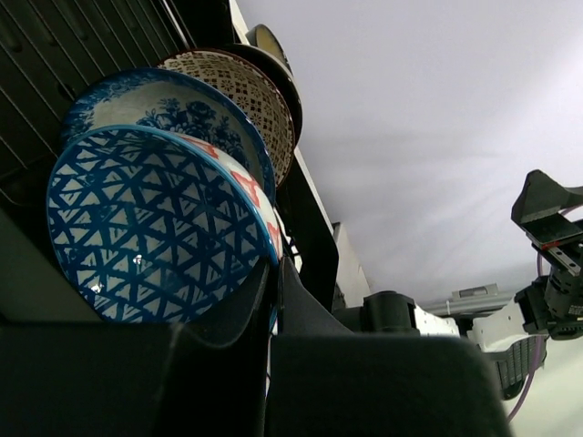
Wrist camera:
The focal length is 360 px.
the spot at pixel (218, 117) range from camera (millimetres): 195
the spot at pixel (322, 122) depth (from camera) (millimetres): 739
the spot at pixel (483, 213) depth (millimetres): 765
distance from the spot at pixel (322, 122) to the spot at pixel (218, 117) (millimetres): 573
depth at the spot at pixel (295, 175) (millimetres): 397
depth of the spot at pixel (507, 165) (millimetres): 700
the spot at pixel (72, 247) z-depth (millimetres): 183
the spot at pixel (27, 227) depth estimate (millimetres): 173
